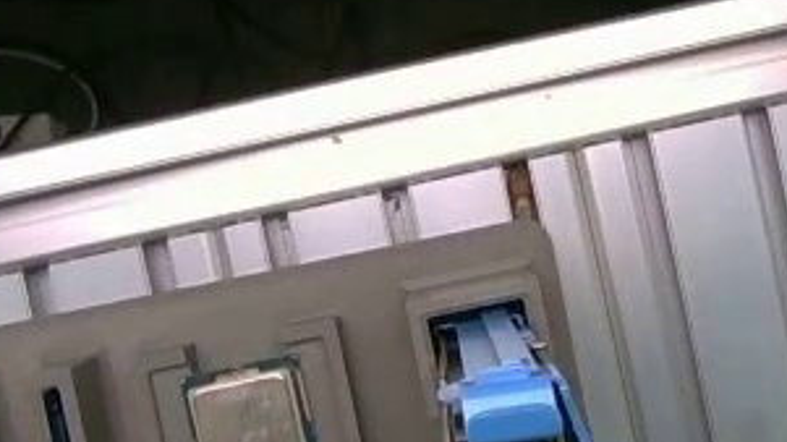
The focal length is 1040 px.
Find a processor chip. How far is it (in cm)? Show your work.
Pixel: (249, 425)
Edge pixels: (194, 438), (304, 416)
Size in pixels = √((304 − 194)² + (438 − 416)²) = 112 px
Physical size ≈ 3.5 cm
Distance from the camera = focal length × physical size / size in pixels = 1040 × 3.5 / 112 = 32.5 cm
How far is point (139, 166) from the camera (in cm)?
33.4
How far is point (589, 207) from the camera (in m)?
0.34
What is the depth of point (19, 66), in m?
1.16
